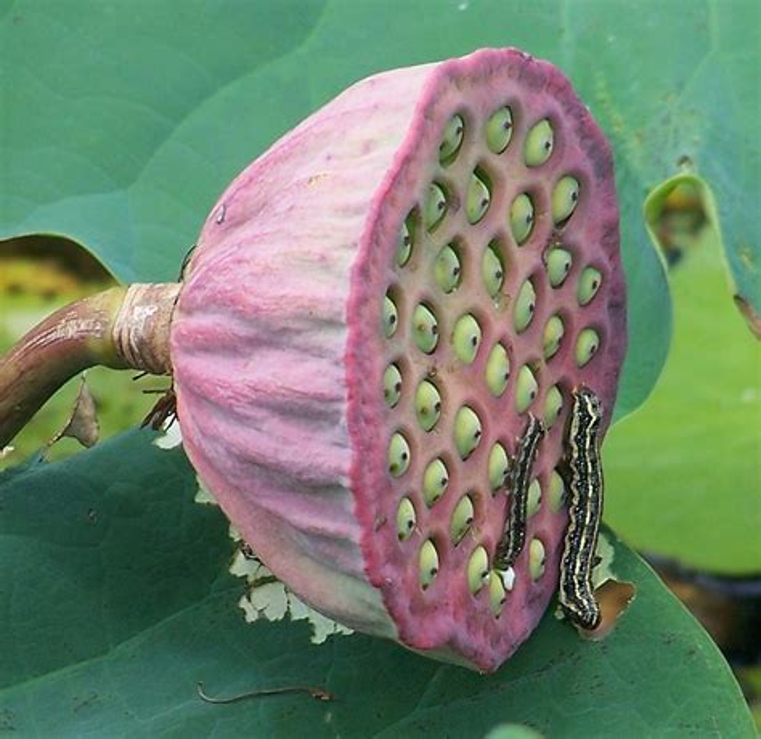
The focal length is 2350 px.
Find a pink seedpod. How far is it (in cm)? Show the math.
Position in the image: (406, 344)
Edges: (358, 628), (455, 60)
Apparent size = sqrt((455 - 358)^2 + (628 - 60)^2) = 576 px
Physical size: about 7.9 cm
Depth = focal length * physical size / apparent size = 2350 * 7.9 / 576 = 32.2 cm
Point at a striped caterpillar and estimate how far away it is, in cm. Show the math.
Position in the image: (581, 510)
Edges: (578, 625), (585, 387)
Apparent size = sqrt((585 - 578)^2 + (625 - 387)^2) = 238 px
Physical size: about 3.6 cm
Depth = focal length * physical size / apparent size = 2350 * 3.6 / 238 = 35.5 cm
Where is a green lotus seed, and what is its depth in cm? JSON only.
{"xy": [524, 307], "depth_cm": 33.9}
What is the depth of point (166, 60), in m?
0.417
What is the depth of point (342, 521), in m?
0.312
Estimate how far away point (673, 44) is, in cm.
41.7
